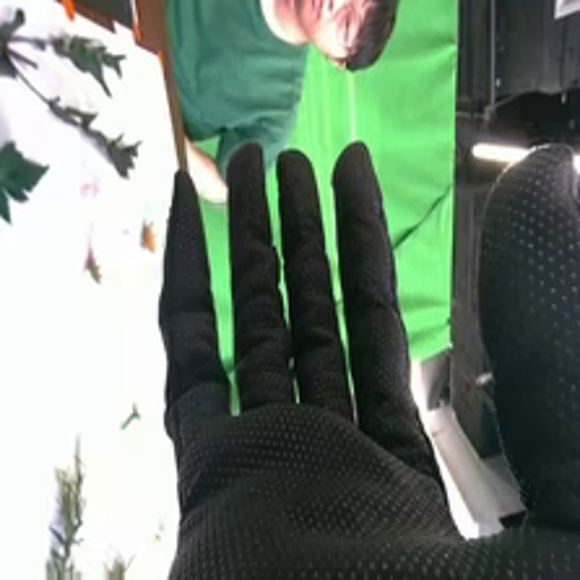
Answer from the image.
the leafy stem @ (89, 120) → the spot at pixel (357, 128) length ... 1.36 m
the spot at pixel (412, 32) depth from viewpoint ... 1.40 m
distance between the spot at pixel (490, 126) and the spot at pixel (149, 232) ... 3.36 m
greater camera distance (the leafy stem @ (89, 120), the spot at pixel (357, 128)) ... the spot at pixel (357, 128)
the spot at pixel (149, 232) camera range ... 0.32 m
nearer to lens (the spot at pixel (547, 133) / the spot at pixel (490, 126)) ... the spot at pixel (547, 133)
